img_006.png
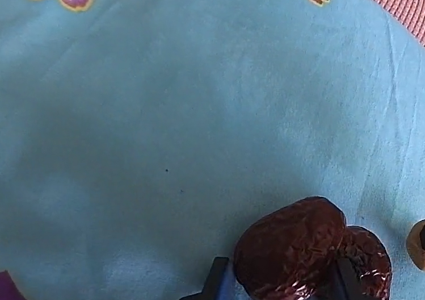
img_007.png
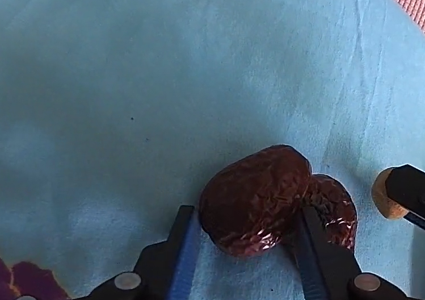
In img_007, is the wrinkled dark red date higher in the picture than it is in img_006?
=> Yes
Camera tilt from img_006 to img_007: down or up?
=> Down
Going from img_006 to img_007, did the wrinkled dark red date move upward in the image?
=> Yes
